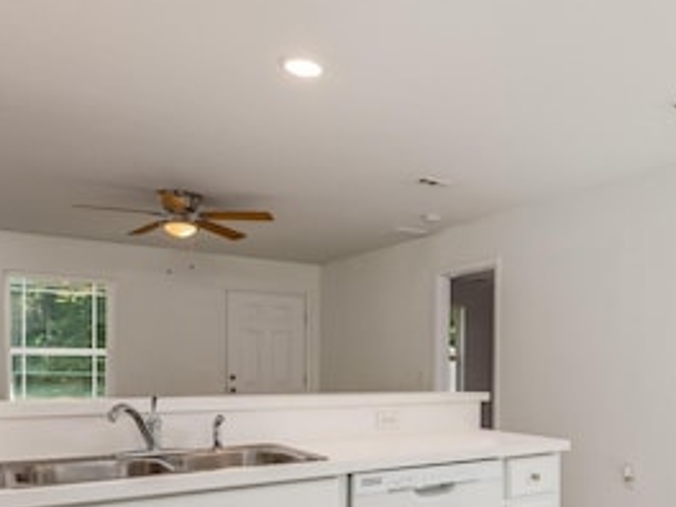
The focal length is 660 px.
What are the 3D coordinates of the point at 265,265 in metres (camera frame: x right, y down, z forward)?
(-0.69, 0.18, 7.79)

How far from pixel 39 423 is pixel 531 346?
3196 millimetres

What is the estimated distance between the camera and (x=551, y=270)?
4472mm

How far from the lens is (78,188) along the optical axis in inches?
199

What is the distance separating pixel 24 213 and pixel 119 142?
2.32 meters

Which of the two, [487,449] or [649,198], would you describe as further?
[649,198]

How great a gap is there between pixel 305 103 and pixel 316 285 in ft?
16.1

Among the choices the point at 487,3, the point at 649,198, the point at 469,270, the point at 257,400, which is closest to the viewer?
the point at 487,3

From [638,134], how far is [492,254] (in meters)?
1.99

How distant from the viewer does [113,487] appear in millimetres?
1840

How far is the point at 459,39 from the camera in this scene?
2490 mm

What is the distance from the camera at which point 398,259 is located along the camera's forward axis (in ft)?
21.2

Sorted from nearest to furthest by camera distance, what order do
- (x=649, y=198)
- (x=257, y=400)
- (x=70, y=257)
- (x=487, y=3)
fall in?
1. (x=487, y=3)
2. (x=257, y=400)
3. (x=649, y=198)
4. (x=70, y=257)

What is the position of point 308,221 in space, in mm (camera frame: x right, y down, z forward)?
(-164, -223, 5766)

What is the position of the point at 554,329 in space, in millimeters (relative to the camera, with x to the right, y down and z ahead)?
(1519, 518, 4402)

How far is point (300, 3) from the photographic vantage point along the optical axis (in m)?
2.39

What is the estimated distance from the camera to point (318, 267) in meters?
8.12

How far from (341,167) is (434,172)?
1.79 ft

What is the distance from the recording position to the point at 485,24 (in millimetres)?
2364

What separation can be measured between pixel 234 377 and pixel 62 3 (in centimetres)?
539

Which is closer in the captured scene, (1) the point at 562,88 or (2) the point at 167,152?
(1) the point at 562,88

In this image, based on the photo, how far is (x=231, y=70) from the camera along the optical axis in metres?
2.97

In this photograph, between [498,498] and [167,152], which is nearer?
[498,498]
